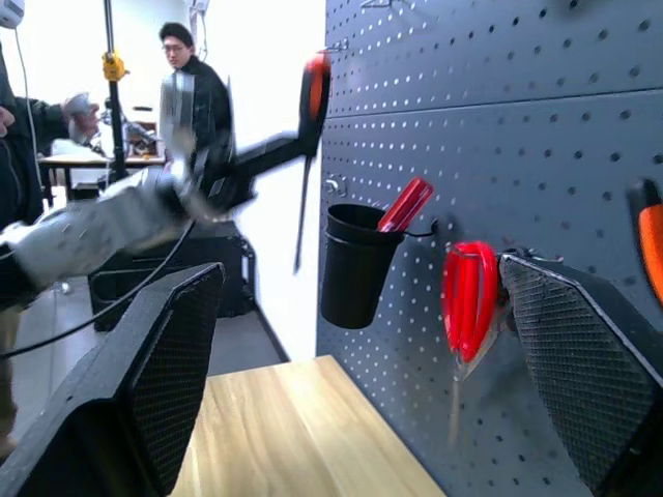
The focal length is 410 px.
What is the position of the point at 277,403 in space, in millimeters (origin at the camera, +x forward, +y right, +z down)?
(585, -71, 223)

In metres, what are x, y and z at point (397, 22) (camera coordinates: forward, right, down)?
(0.448, 0.078, -0.250)

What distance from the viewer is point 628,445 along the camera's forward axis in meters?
0.063

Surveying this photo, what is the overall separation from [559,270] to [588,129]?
229 mm

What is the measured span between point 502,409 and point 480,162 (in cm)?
21.5

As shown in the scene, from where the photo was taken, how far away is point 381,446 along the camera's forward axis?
50.2cm

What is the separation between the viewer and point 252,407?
0.577m

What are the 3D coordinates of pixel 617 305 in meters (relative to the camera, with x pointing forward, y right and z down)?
(0.070, 0.051, 0.010)

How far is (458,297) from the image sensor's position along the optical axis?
0.984 feet

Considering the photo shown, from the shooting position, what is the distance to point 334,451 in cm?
49.1

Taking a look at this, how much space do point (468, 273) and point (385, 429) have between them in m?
0.334

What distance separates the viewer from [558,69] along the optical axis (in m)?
0.276

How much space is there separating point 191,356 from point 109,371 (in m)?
0.019

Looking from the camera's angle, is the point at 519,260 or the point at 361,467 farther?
the point at 361,467

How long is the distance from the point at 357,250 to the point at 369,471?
0.869 feet

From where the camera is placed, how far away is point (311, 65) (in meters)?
0.269

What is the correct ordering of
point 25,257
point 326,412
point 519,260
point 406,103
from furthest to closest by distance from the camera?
1. point 326,412
2. point 406,103
3. point 25,257
4. point 519,260

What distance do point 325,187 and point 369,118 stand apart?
0.562 feet

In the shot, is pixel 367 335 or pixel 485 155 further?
pixel 367 335

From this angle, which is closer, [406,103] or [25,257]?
[25,257]

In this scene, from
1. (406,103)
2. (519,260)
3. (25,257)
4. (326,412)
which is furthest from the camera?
(326,412)

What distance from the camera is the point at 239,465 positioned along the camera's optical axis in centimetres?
46.6

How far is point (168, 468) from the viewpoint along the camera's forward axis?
0.223ft
